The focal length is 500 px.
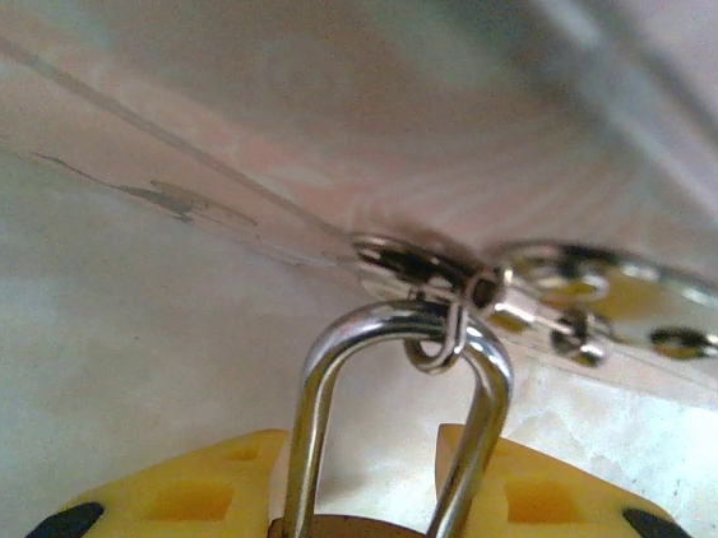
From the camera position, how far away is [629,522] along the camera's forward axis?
0.199 ft

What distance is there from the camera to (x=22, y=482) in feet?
0.26

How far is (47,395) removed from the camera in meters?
0.08

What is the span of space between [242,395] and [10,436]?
0.126ft

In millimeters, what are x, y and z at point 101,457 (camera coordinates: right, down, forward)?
(-44, 32, 86)

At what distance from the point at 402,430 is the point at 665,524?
0.07m

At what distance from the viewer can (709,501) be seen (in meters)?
0.21

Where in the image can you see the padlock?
[398,342]

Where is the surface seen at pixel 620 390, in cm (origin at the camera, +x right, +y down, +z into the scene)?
(8.9, 4.2, 17.0)

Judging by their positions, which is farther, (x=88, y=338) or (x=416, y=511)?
(x=416, y=511)

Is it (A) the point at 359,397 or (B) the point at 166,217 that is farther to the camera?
(A) the point at 359,397

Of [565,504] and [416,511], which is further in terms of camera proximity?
[416,511]

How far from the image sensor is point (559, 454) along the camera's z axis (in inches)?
6.03

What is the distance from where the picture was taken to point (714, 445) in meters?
0.21

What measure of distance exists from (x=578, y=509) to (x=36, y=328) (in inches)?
3.36

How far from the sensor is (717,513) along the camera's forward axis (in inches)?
8.37

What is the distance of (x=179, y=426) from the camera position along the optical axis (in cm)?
9.3

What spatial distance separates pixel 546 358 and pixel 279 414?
82mm
